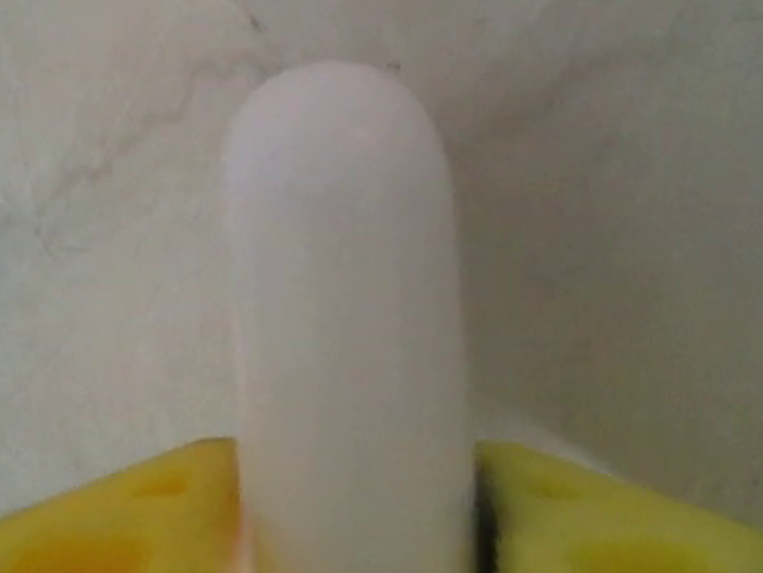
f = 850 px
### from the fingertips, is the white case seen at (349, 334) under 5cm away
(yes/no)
Yes.

